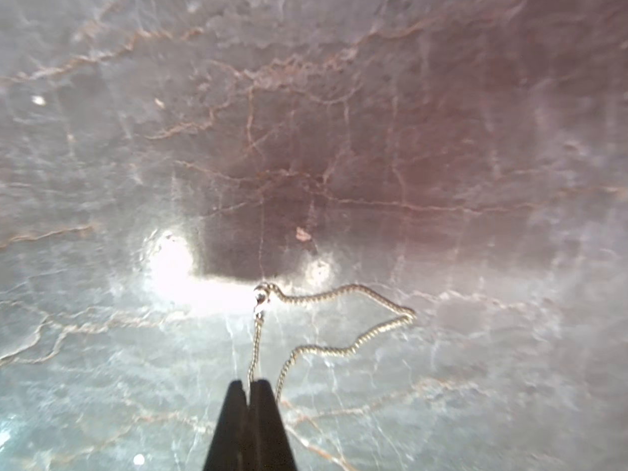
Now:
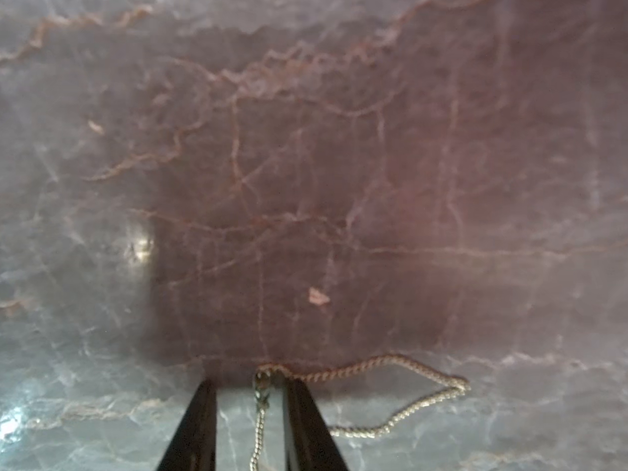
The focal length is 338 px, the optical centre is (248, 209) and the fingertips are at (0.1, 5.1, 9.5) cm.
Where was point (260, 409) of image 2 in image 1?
[257, 325]
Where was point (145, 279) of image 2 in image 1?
[181, 213]
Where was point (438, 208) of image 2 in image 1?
[386, 172]
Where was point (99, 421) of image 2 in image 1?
[136, 329]
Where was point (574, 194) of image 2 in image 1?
[481, 167]
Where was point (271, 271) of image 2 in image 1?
[270, 212]
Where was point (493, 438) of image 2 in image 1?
[437, 365]
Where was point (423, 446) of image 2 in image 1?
[382, 369]
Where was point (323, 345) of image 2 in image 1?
[305, 274]
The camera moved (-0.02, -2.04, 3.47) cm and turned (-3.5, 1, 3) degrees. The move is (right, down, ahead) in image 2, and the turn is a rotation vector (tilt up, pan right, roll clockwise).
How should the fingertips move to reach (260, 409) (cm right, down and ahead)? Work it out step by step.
Same point in image 1: (257, 325)
Lens distortion: small
With the camera's turn undone = (257, 325) rotated by (3.5, -1, -3) degrees = (256, 302)
Parallax in y = 302 - 409 = -107 px
Pixels from centre = 302 - 209 = 93 px
Depth = (focal length * move down - pixels from centre * move ahead) / parallax = (338 * (-2.04) - 93 * 3.47) / (-107) = (-689.52 - 322.71) / (-107) = -1012.23 / (-107) = 9.5 cm
Right of the camera ~ 0.3 cm
Down from the camera ~ 5.2 cm
Offset = (right, down, depth) - fingertips = (0.3, 5.2, 9.5) - (0.1, 5.1, 9.5) = (0.2, 0.1, 0.0) cm
Between the fingers? yes
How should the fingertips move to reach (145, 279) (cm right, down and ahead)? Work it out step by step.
Same point in image 1: (181, 213)
Lens distortion: small
With the camera's turn undone = (181, 213) rotated by (3.5, -1, -3) degrees = (175, 196)
Parallax in y = 196 - 279 = -83 px
Pixels from centre = 196 - 209 = -13 px
Depth = (focal length * move down - pixels from centre * move ahead) / parallax = (338 * (-2.04) - (-13) * 3.47) / (-83) = (-689.52 - (-45.11)) / (-83) = -644.41 / (-83) = 7.8 cm
Right of the camera = (x - centre x) * depth / focal length = (145 - 248) * 7.8 / 338 = -2.4 cm
Down from the camera = (y - centre y) * depth / focal length = (279 - 209) * 7.8 / 338 = 1.6 cm
Offset = (right, down, depth) - fingertips = (-2.4, 1.6, 7.8) - (0.1, 5.1, 9.5) = (-2.5, -3.5, -1.7) cm
Between the fingers? no
